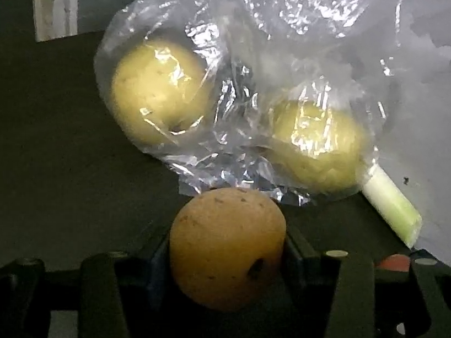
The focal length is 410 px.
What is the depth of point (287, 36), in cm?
18.5
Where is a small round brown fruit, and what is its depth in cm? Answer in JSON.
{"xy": [227, 237], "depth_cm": 13.1}
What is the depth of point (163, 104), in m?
0.214
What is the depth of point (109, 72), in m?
0.232
